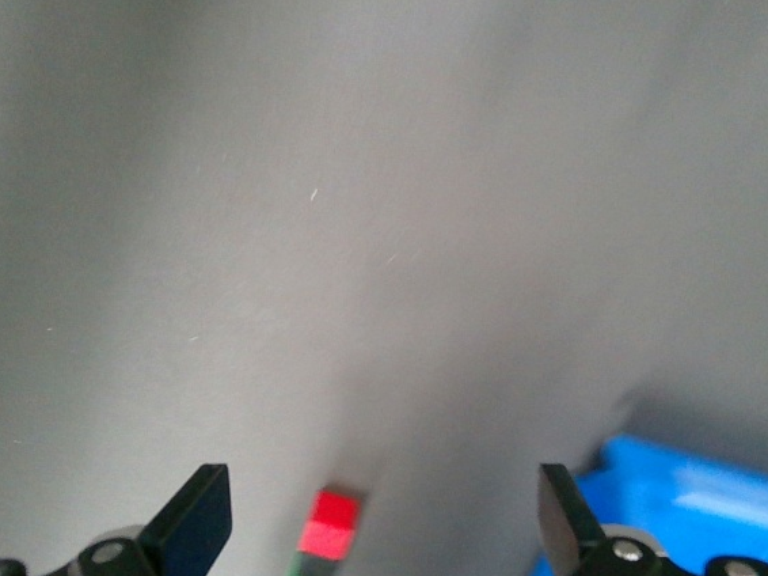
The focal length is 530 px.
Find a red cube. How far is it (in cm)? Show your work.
Pixel: (330, 527)
Edges: (309, 519), (354, 534)
Apparent size = sqrt((354 - 309)^2 + (534 - 519)^2) = 47 px
Actual size: about 3.9 cm
Depth = focal length * actual size / apparent size = 530 * 3.9 / 47 = 44.0 cm
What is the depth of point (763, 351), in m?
0.414
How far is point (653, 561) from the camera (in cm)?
10.0
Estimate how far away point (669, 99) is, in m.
0.346
